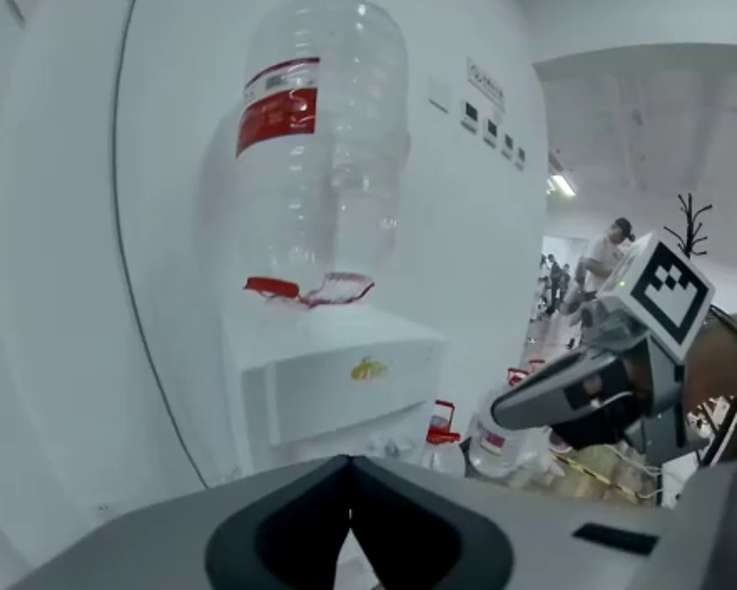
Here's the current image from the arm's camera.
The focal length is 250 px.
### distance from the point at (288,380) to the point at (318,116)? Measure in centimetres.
28.6 cm

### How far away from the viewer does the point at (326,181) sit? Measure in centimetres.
30.1 cm

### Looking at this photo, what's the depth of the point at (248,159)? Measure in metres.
0.280 m

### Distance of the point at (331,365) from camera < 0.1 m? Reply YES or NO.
NO

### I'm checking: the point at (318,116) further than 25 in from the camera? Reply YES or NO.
NO

